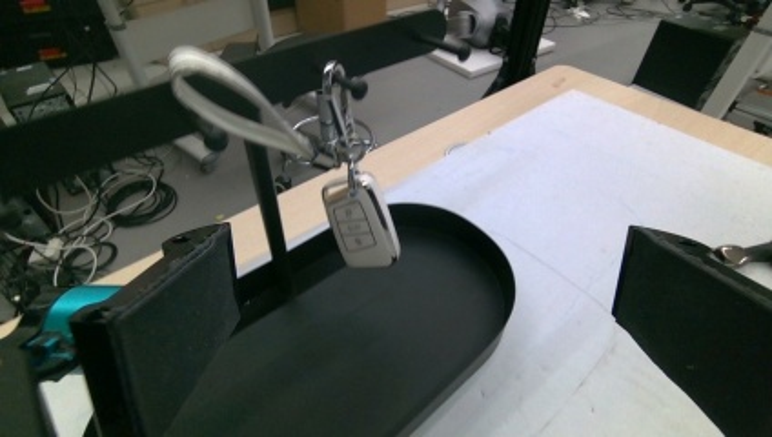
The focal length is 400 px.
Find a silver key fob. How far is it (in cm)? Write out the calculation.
Position in the image: (357, 210)
Opposite edges: (334, 231), (388, 214)
Size in the image = √((388 - 334)² + (231 - 214)²) = 57 px
True size ≈ 3.7 cm
Depth = focal length · true size / size in the image = 400 · 3.7 / 57 = 26.0 cm
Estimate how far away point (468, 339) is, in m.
0.289
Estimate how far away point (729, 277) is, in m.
0.068
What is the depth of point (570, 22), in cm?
255.2
